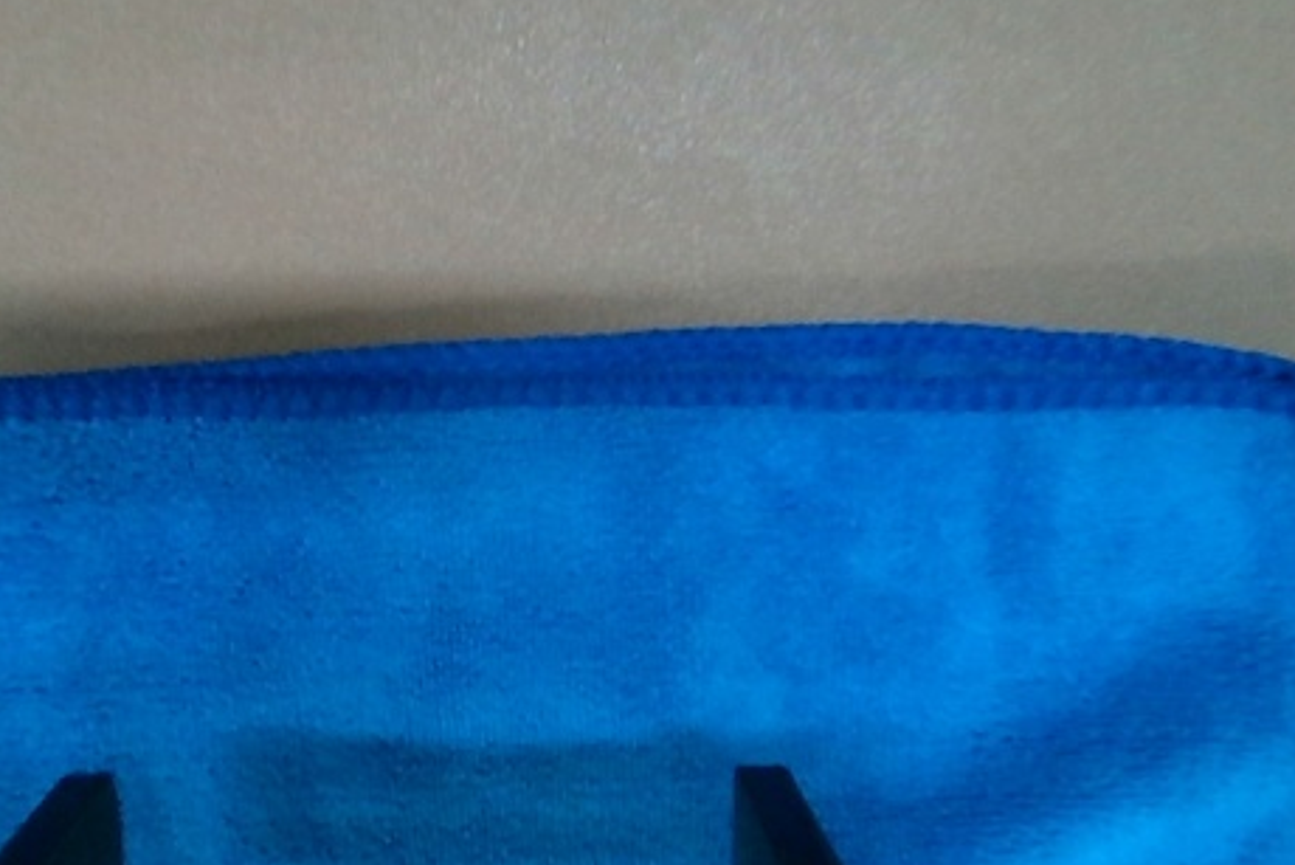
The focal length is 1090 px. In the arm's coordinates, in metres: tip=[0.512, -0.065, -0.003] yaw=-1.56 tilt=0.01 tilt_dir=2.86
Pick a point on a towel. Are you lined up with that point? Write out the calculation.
Towel: at (494, 652)
Spot straight below the gripper: (427, 795)
Gap right in the picture ≈ 0.010 m
Gap up in the picture ≈ 0.024 m
Picture right, in the arm's axes = (cos(yaw), sin(yaw)) = (cos(-1.56), sin(-1.56)) = (0.011, -1.000)
Picture up, in the arm's axes = (-sin(yaw), cos(yaw)) = (1.000, 0.011)
Move = gap right × picture right + gap up × picture up = 0.010 × (0.011, -1.000) + 0.024 × (1.000, 0.011) = (0.024, -0.010) m
Goal = tip + move = (0.512, -0.065) + (0.024, -0.010) = (0.536, -0.075) m
Length of the move = √(0.024² + (-0.010)²) = 0.026 m
Lined up (within 0.02 m)? 0.026 ≥ 0.02, so no
